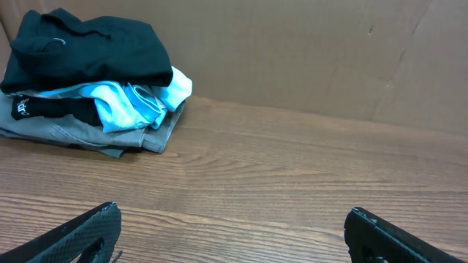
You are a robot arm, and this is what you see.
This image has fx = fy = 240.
[request] Is moving up or moving down in the wrist cam view what aims the gripper at the dark cloth seen at (70, 52)?
[reply] up
[request] Looking at the gripper, is the dark cloth seen at (70, 52) off to its left or its right?
[reply] left
[request] The black fabric seen at (30, 106), left of the hand or right of it?
[reply] left
[request] Estimate the camera's range to the black fabric seen at (30, 106).
[reply] about 0.336 m
